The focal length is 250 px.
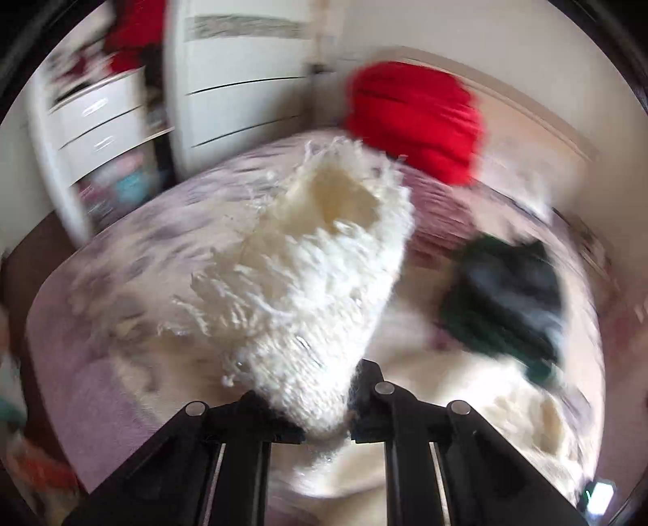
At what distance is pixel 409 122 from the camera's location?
689 millimetres

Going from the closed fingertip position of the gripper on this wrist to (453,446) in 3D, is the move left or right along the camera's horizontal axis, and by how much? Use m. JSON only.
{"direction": "right", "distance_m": 0.036}

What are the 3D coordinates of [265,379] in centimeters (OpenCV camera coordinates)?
(-1.8, 3.2, 6.8)

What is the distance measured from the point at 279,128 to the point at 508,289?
1.450 meters

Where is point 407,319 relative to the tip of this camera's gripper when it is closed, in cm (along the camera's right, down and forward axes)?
(14.4, 4.8, 28.2)

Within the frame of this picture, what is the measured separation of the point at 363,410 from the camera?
7.1 cm

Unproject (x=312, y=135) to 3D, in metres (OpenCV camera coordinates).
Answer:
(-0.053, -0.558, 0.911)

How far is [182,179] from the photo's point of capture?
3.326ft

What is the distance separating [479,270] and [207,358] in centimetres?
44.9

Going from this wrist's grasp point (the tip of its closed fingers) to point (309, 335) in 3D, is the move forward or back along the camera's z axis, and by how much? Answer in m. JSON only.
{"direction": "back", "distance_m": 0.055}

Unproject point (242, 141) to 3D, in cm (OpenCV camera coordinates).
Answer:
(-44.4, -70.5, 115.5)

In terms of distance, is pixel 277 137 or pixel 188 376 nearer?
pixel 188 376

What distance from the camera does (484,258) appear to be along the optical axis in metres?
0.384

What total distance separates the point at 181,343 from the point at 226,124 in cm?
112.1

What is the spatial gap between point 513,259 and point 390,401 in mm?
487

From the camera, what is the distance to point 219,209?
53.6 cm

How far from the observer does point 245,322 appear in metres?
0.075

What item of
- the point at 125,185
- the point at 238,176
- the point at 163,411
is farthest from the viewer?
the point at 125,185

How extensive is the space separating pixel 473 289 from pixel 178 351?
18.33 inches

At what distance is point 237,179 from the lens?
2.065ft

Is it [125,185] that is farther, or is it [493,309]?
[125,185]

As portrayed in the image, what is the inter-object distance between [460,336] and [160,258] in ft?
1.877

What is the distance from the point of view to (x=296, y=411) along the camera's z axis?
0.067 meters

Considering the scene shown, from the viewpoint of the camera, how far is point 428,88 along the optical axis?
67.6cm

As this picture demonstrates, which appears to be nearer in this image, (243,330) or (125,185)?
(243,330)

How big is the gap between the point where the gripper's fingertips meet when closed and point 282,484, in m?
0.233

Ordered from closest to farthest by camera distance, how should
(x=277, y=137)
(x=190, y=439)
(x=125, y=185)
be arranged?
(x=190, y=439), (x=125, y=185), (x=277, y=137)
